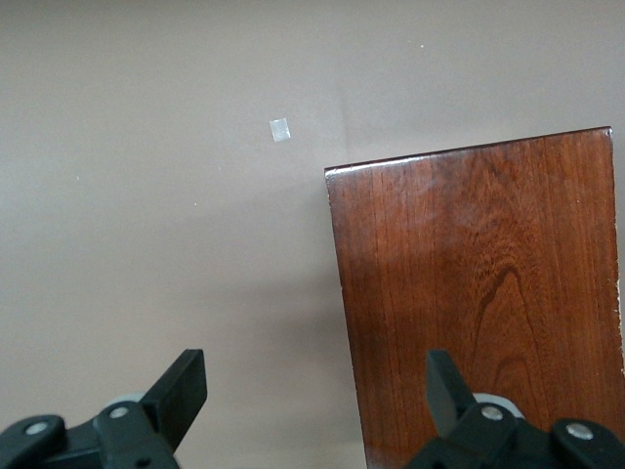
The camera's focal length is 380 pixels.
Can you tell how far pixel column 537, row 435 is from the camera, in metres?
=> Around 0.102 m.
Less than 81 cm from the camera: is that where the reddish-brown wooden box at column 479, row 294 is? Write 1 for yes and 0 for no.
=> 1
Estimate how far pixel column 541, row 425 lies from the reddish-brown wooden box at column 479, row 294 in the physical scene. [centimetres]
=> Around 15.0 cm.
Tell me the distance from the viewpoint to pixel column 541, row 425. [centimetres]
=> Around 36.9 cm.
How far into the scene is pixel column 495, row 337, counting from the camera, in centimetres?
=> Around 35.6 cm.
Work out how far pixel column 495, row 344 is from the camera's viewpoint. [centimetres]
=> Around 35.7 cm.
